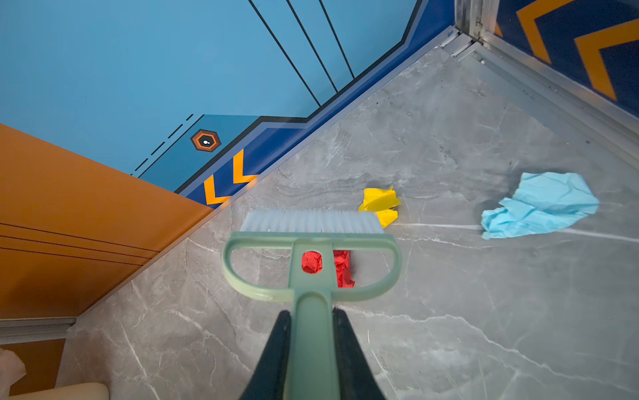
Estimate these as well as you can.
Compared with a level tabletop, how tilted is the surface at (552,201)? 18 degrees.
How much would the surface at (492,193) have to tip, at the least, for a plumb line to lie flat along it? 90 degrees.
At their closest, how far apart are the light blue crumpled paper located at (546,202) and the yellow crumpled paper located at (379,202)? 0.083m.
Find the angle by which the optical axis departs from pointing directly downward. 35 degrees.
